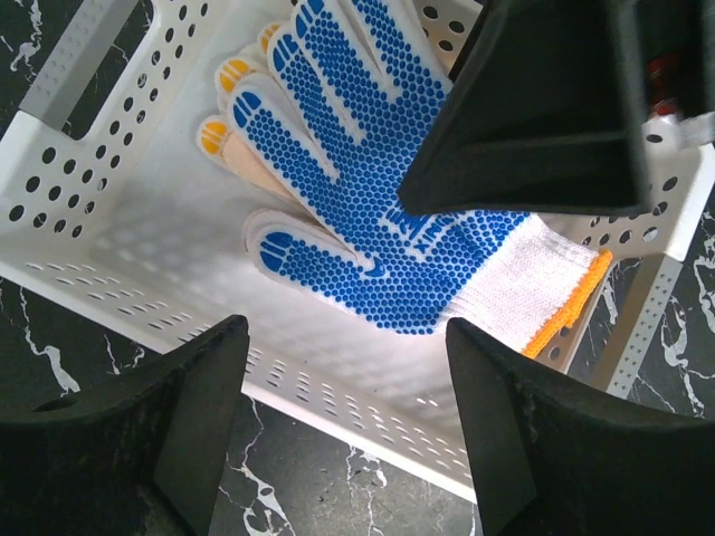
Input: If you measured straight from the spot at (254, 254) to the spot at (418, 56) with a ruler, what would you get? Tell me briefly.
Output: 13 cm or so.
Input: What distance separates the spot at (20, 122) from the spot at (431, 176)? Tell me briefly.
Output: 18 cm
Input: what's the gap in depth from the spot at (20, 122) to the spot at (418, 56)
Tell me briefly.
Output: That's about 3 cm.
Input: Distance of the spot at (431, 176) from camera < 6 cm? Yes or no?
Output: no
